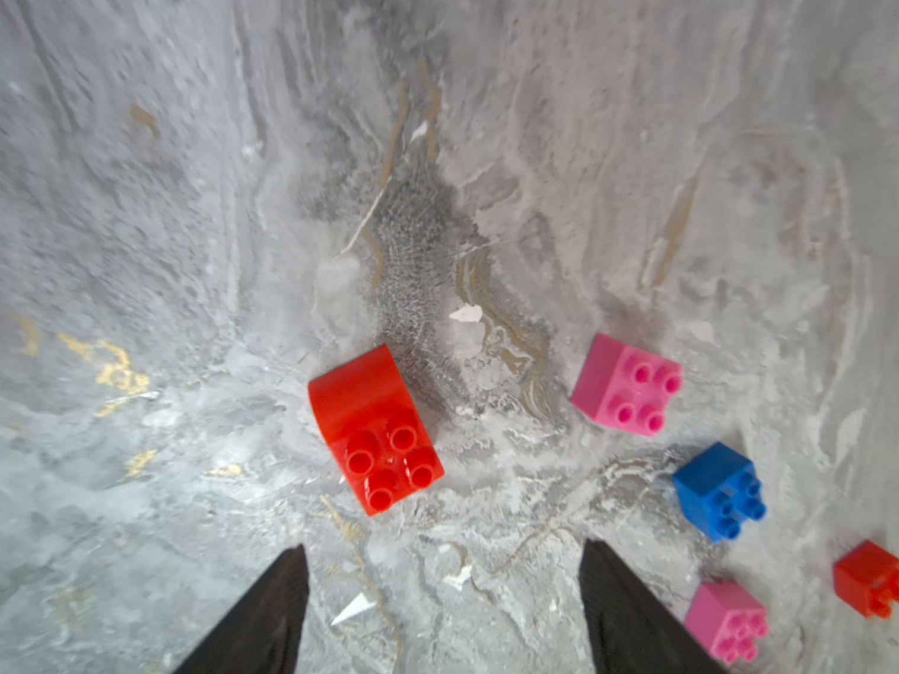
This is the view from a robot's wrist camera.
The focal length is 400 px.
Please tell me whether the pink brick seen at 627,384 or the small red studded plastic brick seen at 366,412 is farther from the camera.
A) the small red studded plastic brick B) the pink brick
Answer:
B
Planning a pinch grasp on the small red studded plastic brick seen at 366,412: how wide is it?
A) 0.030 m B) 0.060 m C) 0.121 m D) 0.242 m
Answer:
A
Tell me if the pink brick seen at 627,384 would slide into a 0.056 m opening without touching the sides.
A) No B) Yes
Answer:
B
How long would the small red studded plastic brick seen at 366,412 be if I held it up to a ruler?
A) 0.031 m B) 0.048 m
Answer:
B
